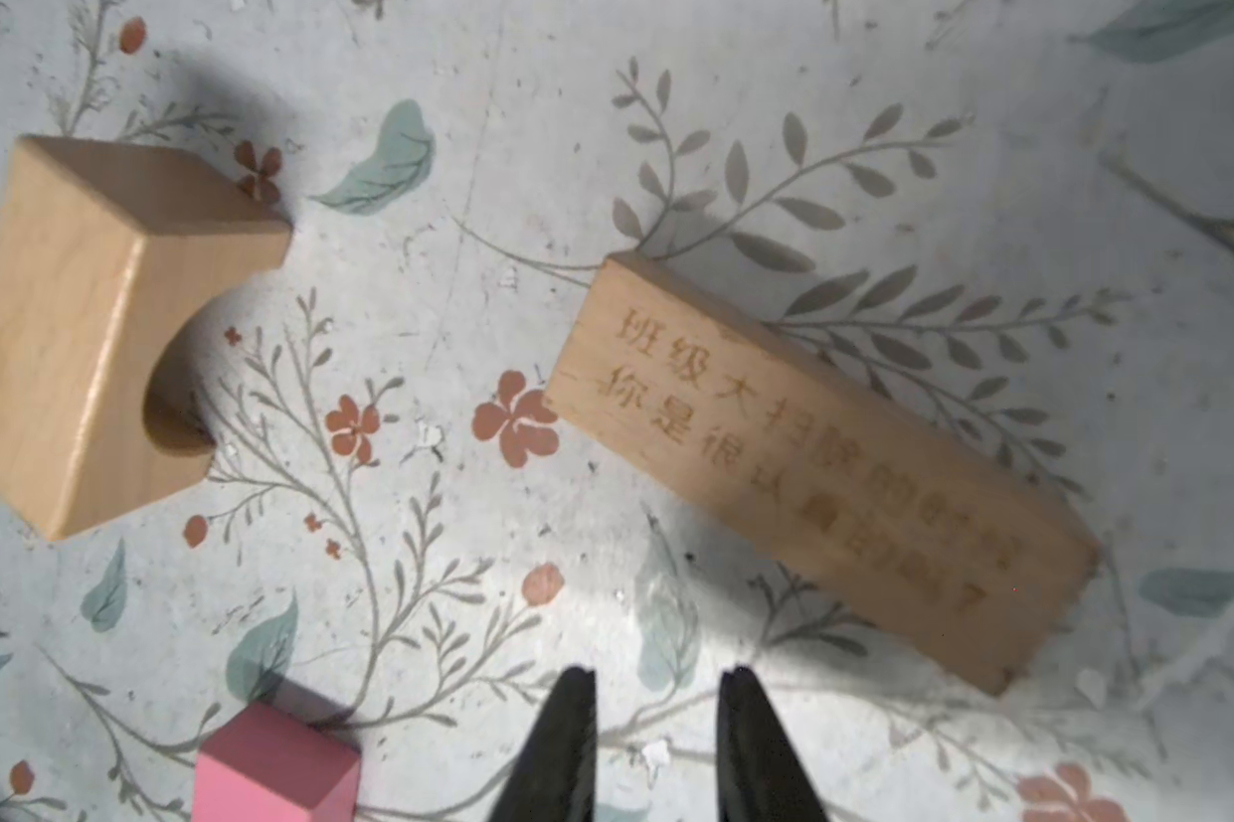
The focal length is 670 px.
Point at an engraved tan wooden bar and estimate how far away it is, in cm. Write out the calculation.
Pixel: (947, 550)
Endpoints: (579, 317), (1058, 619)
Span in pixels = √((1058 − 579)² + (619 − 317)²) = 566 px
Actual span ≈ 7.5 cm
Distance = focal length × actual span / span in pixels = 670 × 7.5 / 566 = 8.9 cm
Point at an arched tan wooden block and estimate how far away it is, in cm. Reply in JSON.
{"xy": [131, 235], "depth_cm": 10.1}
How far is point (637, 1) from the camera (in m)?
0.105
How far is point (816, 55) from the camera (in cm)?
9.9
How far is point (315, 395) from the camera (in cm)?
13.3
